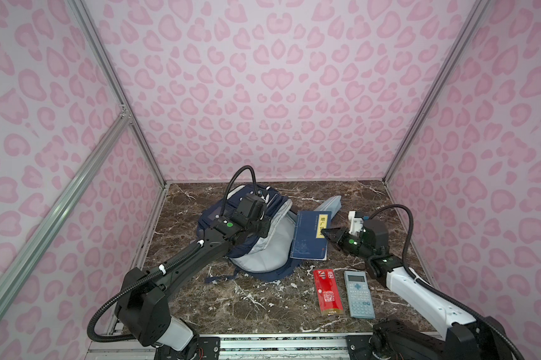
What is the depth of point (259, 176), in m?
1.256
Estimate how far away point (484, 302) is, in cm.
73.9
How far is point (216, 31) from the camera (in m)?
0.777
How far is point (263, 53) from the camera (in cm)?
82.6
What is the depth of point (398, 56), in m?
0.828
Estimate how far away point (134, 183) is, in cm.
103.7
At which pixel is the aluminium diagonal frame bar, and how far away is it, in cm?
(42, 231), 57.7 cm
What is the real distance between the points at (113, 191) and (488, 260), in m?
1.293
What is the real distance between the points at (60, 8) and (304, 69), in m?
0.753
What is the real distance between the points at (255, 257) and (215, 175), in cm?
53.5
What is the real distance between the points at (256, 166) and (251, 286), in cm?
59.1
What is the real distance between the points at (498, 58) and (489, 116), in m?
0.161
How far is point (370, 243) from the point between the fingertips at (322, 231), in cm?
19.8
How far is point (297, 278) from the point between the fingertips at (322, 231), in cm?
21.4
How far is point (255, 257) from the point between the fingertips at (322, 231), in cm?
28.4
